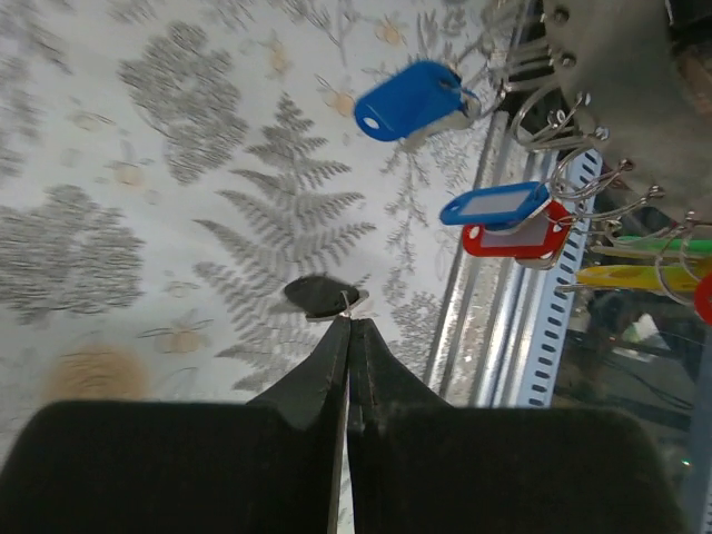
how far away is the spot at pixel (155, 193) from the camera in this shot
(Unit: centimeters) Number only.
19.9

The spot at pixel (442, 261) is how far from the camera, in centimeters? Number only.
28.8

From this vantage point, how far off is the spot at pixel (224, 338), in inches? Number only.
8.5

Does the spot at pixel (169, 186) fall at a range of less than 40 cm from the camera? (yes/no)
Yes.

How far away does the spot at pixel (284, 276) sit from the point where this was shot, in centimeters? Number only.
23.2

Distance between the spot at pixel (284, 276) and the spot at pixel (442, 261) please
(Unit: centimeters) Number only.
11.1

